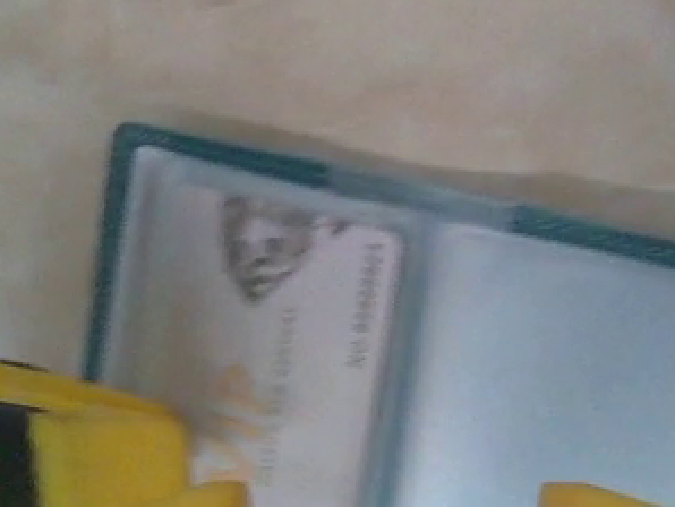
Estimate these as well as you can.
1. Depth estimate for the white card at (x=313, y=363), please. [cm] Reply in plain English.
18.2 cm from the camera.
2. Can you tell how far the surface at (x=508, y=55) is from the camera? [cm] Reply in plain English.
I'd say 16.8 cm.
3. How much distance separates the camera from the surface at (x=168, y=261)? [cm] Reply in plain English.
The depth is 20.3 cm.
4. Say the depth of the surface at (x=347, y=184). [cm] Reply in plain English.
About 18.9 cm from the camera.
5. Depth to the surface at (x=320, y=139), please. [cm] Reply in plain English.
It's roughly 19.1 cm from the lens.
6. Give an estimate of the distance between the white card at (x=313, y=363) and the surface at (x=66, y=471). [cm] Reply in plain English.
approx 5.2 cm
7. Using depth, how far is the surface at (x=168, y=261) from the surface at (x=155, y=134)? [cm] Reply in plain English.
Around 3.3 cm, point to point.
